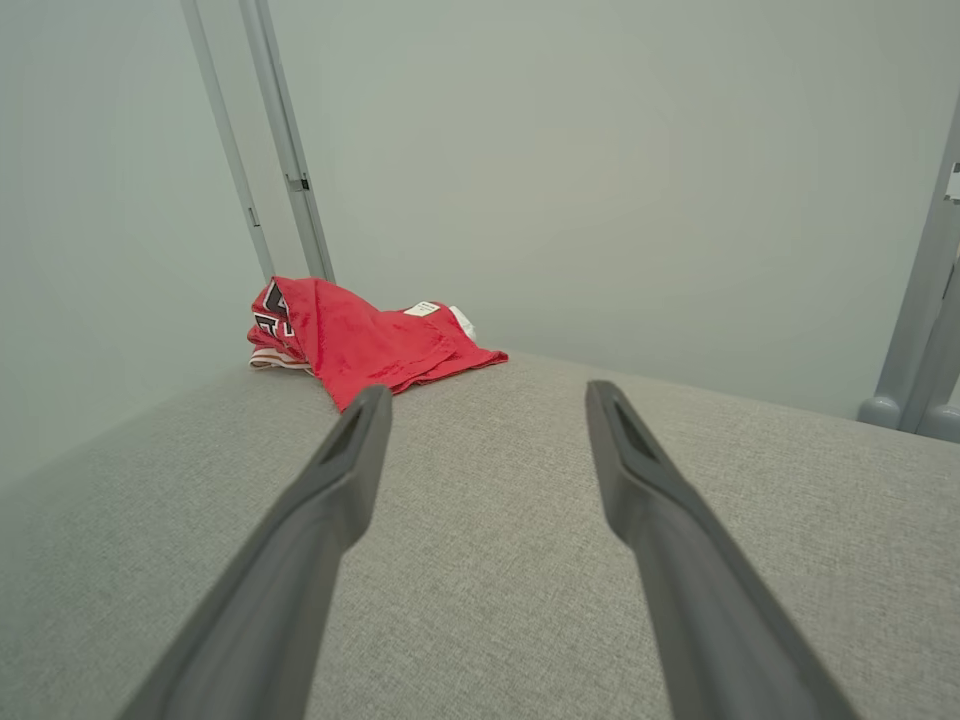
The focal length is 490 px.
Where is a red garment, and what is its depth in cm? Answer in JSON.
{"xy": [362, 346], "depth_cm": 45.9}
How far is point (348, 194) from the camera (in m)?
0.94
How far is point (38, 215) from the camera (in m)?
0.64
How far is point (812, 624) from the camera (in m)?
0.21
